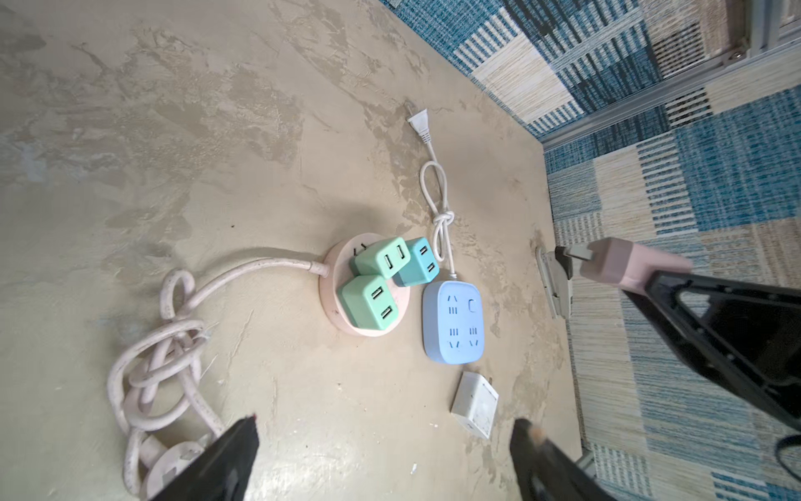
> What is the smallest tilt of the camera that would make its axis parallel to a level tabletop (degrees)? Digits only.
46
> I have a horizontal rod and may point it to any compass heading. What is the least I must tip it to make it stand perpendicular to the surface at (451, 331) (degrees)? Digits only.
90
